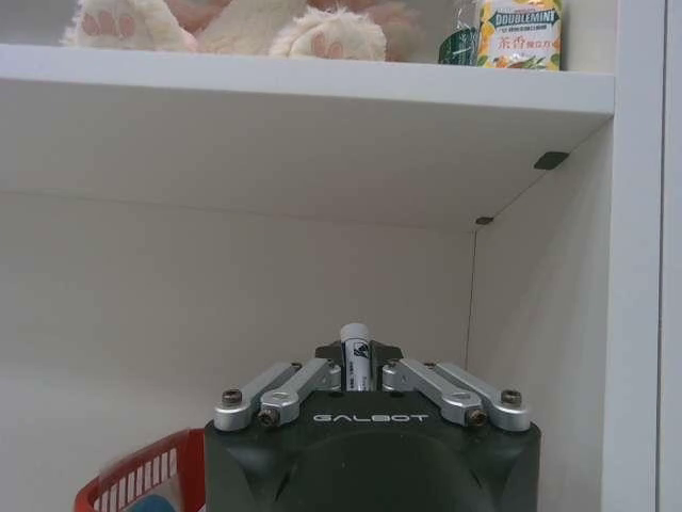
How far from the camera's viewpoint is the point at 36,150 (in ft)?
0.98

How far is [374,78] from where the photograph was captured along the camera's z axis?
0.583ft

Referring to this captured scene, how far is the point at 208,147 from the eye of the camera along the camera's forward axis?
25.5 cm

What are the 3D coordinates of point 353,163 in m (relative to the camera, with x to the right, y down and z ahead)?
(0.010, -0.058, 0.255)

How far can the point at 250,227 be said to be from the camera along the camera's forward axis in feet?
1.39

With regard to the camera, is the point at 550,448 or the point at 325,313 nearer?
the point at 550,448

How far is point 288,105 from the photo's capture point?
0.19m

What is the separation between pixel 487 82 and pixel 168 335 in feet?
1.20

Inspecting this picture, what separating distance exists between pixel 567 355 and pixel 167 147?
251 mm

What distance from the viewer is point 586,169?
18.6cm

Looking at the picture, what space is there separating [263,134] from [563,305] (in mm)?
175

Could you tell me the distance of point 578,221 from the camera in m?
0.19

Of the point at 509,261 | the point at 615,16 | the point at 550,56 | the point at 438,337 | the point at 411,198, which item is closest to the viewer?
the point at 615,16

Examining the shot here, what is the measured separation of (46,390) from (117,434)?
0.09 metres

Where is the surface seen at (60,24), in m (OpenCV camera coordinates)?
(-0.319, -0.272, 0.477)

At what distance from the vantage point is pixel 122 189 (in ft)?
1.25

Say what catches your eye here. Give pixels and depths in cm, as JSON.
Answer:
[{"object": "small white tube", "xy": [354, 352], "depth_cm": 19.9}, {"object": "shelf board", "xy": [299, 84], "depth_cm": 18.1}]
